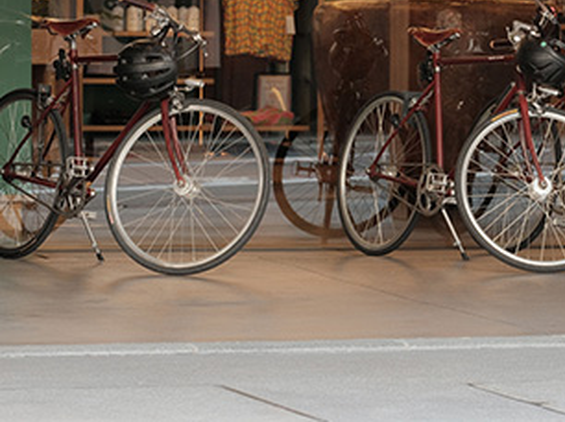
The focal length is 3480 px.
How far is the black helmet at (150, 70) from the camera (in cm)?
1258.3
